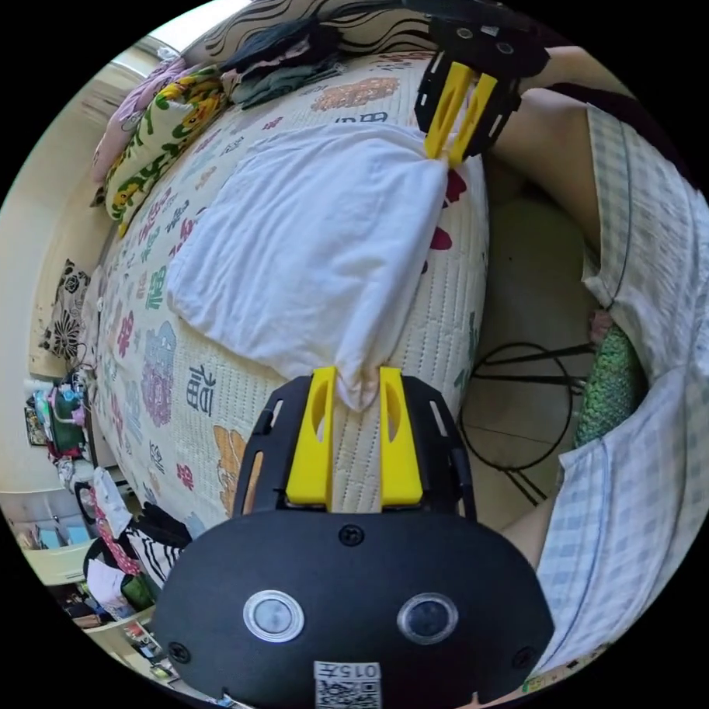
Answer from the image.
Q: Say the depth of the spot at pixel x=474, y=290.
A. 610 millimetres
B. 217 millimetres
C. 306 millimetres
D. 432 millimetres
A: B. 217 millimetres
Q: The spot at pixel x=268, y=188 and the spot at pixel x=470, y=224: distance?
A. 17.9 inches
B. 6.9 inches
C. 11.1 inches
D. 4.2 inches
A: C. 11.1 inches
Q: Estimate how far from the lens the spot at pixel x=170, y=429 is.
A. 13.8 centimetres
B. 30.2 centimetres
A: B. 30.2 centimetres
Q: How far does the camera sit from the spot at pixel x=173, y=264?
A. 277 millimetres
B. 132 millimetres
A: A. 277 millimetres
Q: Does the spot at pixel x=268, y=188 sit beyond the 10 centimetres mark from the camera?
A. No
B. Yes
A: B. Yes
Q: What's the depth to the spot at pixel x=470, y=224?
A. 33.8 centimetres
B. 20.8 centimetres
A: B. 20.8 centimetres
